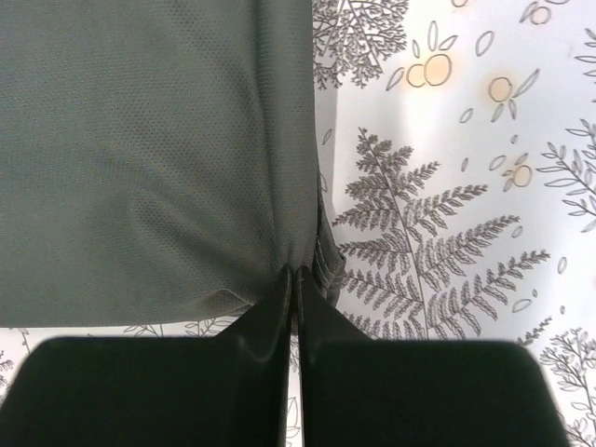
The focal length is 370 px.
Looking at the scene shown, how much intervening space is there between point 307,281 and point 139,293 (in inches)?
3.36

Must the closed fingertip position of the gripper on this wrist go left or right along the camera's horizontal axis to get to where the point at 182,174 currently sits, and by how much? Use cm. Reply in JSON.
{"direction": "left", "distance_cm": 4.6}

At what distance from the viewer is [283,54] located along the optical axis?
0.431 feet

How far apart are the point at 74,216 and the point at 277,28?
4.59 inches

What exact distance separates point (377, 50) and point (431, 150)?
43 millimetres

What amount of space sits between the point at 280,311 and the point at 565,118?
126 mm

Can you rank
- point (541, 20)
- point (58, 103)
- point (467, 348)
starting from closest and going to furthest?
point (467, 348) < point (541, 20) < point (58, 103)

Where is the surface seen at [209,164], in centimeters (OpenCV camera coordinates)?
(-3.6, -2.6, 14.8)

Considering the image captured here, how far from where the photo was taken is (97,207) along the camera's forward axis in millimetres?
157

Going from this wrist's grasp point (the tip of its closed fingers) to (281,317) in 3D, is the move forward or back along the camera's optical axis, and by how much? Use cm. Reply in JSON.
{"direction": "back", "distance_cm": 5.6}

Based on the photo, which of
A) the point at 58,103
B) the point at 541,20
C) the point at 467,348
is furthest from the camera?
the point at 58,103

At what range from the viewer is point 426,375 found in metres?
0.032

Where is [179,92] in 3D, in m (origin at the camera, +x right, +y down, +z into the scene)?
(-0.047, -0.053, 0.143)

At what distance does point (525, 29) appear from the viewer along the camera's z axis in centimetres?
12.8

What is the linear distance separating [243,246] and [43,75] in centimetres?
10.8

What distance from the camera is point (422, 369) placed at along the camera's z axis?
32 millimetres

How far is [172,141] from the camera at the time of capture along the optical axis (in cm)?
14.7

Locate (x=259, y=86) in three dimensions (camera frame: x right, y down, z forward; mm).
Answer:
(-15, -54, 139)

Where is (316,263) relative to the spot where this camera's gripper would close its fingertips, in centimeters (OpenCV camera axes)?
(0.9, -0.4, 0.3)

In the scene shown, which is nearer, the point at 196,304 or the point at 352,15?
the point at 352,15

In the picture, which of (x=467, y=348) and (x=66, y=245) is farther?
(x=66, y=245)

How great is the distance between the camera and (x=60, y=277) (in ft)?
0.552

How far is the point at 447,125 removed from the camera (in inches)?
5.48

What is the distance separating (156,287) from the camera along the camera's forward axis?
0.161 metres

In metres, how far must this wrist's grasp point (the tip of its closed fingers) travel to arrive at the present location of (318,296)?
0.041

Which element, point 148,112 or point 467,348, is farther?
point 148,112

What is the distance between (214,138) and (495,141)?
10.9 centimetres
